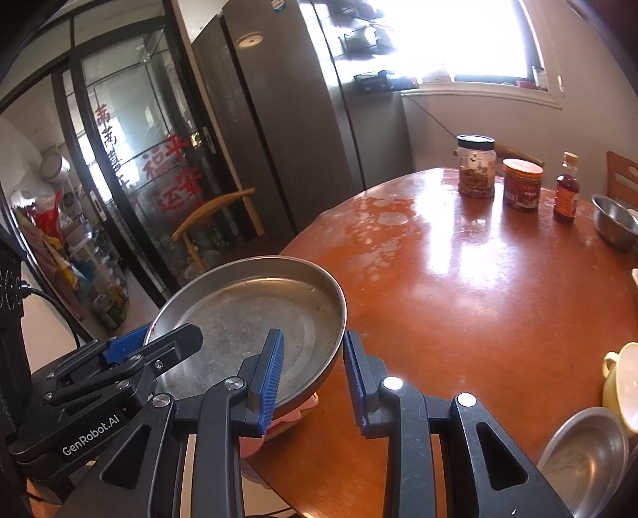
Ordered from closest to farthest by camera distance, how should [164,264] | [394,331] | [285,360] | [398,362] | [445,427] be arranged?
[445,427], [285,360], [398,362], [394,331], [164,264]

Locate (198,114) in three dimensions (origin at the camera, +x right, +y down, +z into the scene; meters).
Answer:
(-0.762, -1.036, 1.241)

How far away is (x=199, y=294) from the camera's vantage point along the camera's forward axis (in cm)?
18.3

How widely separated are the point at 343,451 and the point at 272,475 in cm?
7.3

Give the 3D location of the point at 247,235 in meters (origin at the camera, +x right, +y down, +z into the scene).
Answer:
(-0.506, -0.280, 1.792)

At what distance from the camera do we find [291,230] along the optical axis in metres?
1.426

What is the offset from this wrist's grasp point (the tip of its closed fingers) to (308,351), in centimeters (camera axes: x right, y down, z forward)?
(-0.5, 1.0, 0.9)

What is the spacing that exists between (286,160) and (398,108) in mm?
663

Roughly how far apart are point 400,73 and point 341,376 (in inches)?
45.55

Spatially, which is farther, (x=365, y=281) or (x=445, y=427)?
(x=365, y=281)

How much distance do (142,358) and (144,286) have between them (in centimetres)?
159.7

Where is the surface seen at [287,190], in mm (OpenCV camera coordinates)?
(-142, -423, 1220)

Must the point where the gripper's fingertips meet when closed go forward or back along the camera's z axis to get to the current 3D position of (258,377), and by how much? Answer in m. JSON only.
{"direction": "back", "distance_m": 0.046}

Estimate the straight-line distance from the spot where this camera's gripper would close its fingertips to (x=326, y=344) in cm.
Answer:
1.1

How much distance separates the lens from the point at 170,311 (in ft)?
0.528

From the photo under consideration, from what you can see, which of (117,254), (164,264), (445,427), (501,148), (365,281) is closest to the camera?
(445,427)

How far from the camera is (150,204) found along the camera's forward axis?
122.9 cm

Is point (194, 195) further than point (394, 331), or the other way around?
point (194, 195)

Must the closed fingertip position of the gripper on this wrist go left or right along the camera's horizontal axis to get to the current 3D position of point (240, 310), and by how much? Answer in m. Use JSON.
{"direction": "left", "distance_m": 0.056}

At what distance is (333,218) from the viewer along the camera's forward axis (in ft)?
1.729

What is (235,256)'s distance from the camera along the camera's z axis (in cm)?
119.3

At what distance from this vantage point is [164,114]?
42.58 inches

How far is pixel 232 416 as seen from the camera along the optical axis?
0.065 m

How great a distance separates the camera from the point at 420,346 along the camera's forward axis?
24.4 cm

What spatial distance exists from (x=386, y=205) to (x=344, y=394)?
0.427 meters

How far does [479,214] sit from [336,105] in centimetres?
64.3

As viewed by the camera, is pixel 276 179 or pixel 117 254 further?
pixel 117 254
